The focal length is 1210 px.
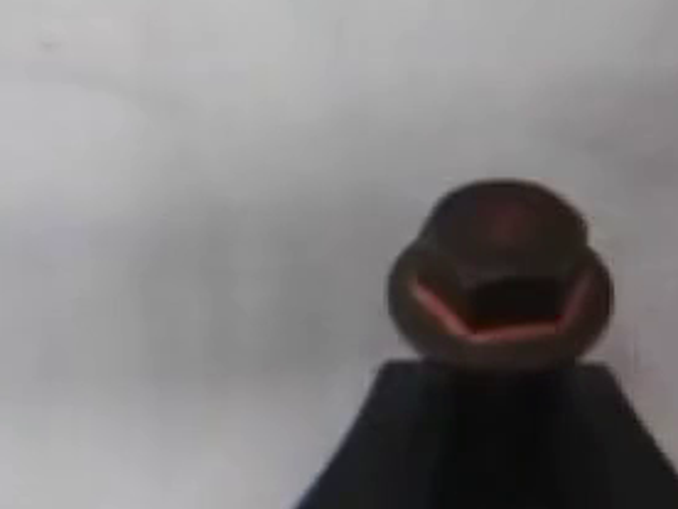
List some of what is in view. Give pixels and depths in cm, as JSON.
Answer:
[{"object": "copper-coloured bolt", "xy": [502, 284], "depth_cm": 10.0}]

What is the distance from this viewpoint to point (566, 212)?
104 mm

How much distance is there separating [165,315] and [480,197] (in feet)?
0.184

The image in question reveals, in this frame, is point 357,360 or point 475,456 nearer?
point 475,456

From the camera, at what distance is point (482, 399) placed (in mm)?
107

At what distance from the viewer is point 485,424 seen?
0.109m

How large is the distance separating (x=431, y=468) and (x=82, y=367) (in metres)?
0.069

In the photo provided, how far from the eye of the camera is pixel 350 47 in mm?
135

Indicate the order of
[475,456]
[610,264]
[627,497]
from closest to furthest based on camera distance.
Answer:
[627,497] < [475,456] < [610,264]

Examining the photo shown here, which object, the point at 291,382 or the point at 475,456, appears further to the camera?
the point at 291,382

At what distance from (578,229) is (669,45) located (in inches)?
1.55

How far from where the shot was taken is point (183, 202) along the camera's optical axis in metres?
0.144

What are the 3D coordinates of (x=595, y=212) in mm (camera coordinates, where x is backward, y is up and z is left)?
(-139, 5, -30)

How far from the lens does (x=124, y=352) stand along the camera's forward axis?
0.498ft

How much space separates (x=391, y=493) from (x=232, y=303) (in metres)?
0.060

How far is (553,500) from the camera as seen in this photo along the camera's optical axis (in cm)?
10.1

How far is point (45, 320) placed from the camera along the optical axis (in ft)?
0.496

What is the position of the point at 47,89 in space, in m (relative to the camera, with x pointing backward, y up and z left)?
(-0.141, 0.019, 0.033)
